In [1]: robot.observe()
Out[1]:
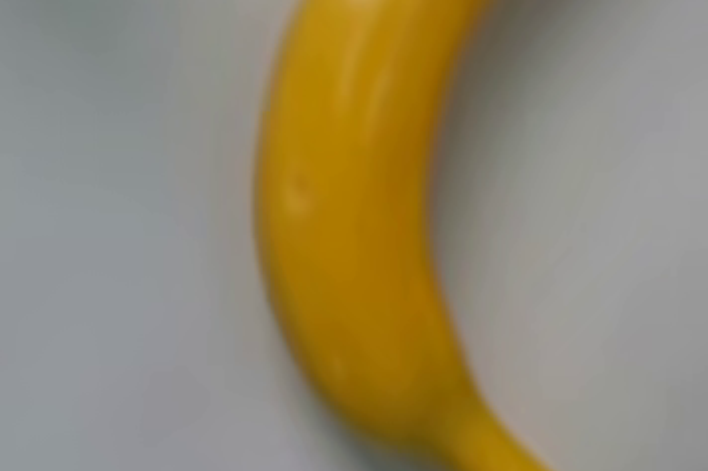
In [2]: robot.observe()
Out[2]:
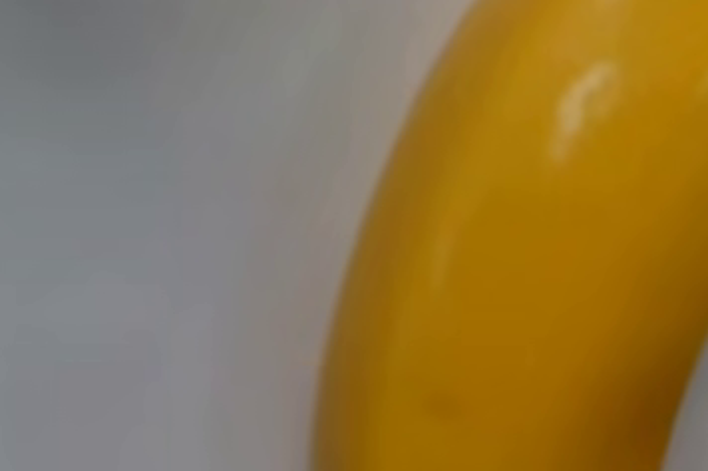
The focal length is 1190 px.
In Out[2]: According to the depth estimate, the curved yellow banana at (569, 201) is 11.3 cm from the camera.
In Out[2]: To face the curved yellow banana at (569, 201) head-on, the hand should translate 2.4 cm right and 2.1 cm up.
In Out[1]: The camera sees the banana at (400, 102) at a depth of 23.3 cm.
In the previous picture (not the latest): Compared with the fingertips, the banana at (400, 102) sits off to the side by 2.2 cm right.
